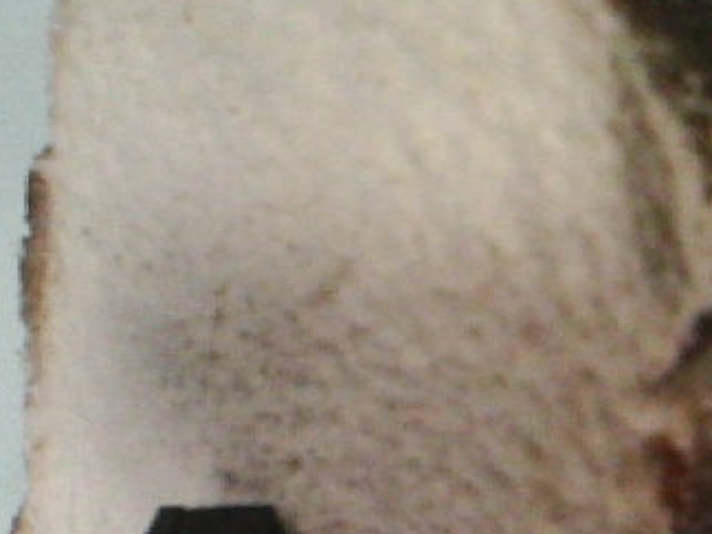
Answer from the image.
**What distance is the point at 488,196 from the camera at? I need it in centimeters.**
I'd estimate 9.4 centimeters.

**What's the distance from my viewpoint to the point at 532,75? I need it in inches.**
That's 3.5 inches.

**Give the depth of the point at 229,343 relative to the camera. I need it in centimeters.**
Roughly 12.3 centimeters.

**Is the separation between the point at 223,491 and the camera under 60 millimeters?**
no

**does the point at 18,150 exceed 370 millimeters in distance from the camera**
no

